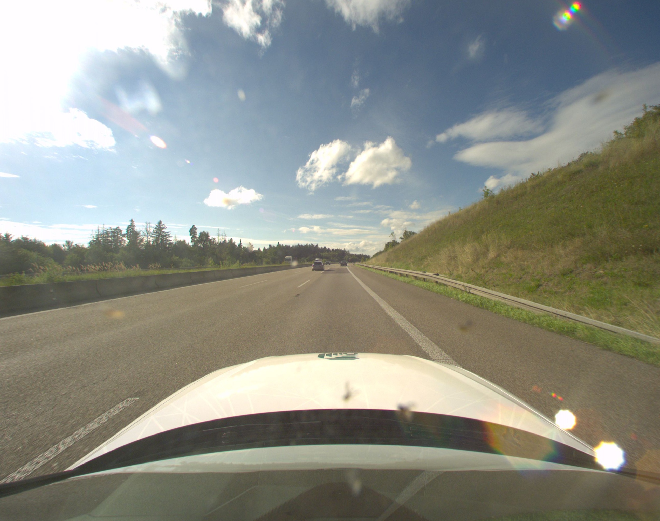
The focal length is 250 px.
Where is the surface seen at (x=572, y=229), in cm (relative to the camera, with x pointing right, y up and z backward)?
(1077, 131, -1120)

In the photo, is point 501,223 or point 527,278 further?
point 501,223

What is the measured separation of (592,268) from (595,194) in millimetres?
8394

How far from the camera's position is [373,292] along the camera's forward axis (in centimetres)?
1191

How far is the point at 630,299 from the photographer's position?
657 cm

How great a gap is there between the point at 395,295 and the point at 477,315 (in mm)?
4052

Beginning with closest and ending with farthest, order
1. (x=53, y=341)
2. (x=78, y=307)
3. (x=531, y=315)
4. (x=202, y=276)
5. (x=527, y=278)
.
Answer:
1. (x=53, y=341)
2. (x=531, y=315)
3. (x=78, y=307)
4. (x=527, y=278)
5. (x=202, y=276)

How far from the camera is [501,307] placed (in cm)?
691

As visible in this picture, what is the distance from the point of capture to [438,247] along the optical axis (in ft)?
87.5

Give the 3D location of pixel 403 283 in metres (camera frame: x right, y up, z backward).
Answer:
(4.45, -1.57, -15.87)

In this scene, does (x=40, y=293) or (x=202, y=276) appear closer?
(x=40, y=293)

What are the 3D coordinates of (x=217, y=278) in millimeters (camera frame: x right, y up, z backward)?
(-10319, -1745, -21831)

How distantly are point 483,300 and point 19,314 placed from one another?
47.7 ft

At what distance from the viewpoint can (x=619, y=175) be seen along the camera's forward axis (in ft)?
42.9

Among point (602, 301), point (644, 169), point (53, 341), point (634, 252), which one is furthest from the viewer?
point (644, 169)

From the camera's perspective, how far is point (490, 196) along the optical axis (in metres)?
28.7

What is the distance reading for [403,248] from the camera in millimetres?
45803

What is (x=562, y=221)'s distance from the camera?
1324 centimetres

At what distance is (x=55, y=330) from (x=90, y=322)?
0.73 metres

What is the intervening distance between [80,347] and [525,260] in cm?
1595

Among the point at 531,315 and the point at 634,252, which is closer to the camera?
the point at 531,315

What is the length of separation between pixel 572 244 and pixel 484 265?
461 centimetres

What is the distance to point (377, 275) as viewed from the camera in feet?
82.5
